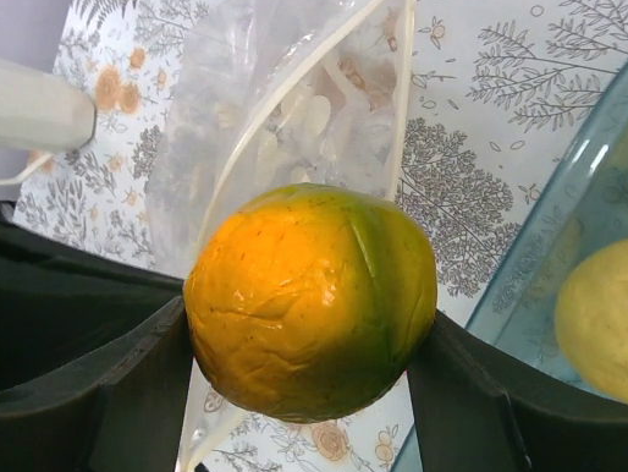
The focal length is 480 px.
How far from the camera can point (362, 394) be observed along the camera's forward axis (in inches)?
4.26

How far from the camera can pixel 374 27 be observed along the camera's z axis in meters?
0.304

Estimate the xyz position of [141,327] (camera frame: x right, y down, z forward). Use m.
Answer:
(-0.041, 0.022, 0.113)

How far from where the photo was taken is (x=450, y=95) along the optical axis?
291 millimetres

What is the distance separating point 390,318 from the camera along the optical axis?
10.4cm

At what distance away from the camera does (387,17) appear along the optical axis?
299mm

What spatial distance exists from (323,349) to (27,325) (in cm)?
10.3

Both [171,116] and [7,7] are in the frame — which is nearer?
[171,116]

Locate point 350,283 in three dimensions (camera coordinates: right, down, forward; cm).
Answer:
(0.7, 1.0, 10.0)

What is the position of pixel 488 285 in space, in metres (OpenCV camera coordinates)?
(0.102, 0.029, 0.281)

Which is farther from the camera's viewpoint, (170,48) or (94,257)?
(170,48)

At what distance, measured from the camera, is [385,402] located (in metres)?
0.315

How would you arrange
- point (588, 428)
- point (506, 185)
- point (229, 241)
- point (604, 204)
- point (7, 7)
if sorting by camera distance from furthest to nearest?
point (7, 7)
point (506, 185)
point (604, 204)
point (229, 241)
point (588, 428)

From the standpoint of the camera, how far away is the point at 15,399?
7.0cm

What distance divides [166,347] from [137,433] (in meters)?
0.022

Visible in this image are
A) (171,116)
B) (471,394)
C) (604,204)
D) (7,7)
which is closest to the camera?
(471,394)

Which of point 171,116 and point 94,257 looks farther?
point 171,116

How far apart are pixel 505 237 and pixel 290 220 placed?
0.665 feet

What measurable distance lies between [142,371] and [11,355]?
86mm

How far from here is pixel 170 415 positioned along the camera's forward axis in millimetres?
110

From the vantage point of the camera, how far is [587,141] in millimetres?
183

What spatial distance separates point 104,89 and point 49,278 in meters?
0.407

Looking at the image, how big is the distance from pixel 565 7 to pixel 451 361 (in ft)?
0.788
